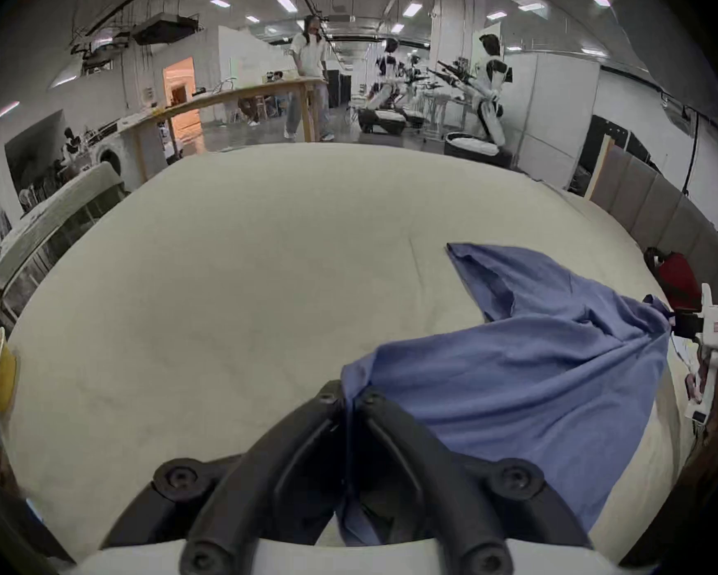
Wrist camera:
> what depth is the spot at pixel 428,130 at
The camera's distance to the spot at pixel 428,130 comes out to 3.570 meters.
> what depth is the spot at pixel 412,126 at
The camera's distance to the spot at pixel 412,126 comes out to 3.711 meters.
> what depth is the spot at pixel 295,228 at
The camera's distance to the spot at pixel 295,228 comes out to 0.350 meters.
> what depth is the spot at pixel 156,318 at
The camera's distance to the spot at pixel 156,318 comes out to 0.216 meters.
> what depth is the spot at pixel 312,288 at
The camera's distance to the spot at pixel 312,288 comes out to 0.266 meters.
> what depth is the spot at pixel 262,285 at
The camera's distance to the spot at pixel 262,285 comes out to 0.265 meters.
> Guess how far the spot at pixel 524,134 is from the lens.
The estimated depth of the spot at pixel 524,134 from the camera is 2.148 meters.
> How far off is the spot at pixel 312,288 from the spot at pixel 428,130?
The Euclidean distance from the spot at pixel 428,130 to the spot at pixel 312,288 measures 4.588 meters.
